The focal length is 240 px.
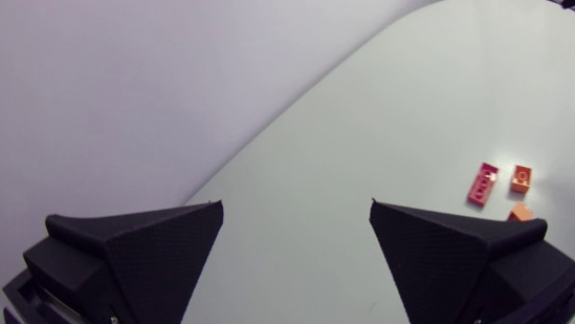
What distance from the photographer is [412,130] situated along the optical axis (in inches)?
15.59

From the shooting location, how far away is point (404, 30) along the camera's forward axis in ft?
1.974

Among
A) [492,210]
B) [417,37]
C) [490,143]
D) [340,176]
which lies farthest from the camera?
[417,37]

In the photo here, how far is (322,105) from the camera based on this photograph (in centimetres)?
59.9

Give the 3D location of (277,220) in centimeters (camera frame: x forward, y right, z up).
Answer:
(45.5, -2.1, -11.4)

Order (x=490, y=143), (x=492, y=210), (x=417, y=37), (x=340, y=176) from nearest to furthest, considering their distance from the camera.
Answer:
(x=492, y=210)
(x=490, y=143)
(x=340, y=176)
(x=417, y=37)

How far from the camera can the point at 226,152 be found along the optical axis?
2.276 feet

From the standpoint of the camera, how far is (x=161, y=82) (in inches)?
20.39

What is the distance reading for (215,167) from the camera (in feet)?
2.296

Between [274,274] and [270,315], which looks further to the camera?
[274,274]

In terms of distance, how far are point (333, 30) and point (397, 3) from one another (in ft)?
1.059

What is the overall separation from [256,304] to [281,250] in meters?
0.112

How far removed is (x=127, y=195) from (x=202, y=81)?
42.1 centimetres

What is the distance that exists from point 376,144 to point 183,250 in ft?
1.356

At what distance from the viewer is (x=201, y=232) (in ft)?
0.292

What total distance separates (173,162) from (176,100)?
0.181 m

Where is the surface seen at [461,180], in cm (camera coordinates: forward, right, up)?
(28.7, 25.9, -3.3)

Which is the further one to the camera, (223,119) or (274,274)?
(223,119)

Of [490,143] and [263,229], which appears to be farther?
[263,229]

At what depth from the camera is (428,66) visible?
1.502ft

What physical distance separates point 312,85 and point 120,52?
560mm

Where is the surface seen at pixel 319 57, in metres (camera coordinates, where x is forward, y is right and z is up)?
(0.664, 0.097, 0.314)

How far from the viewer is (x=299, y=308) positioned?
1.043 ft
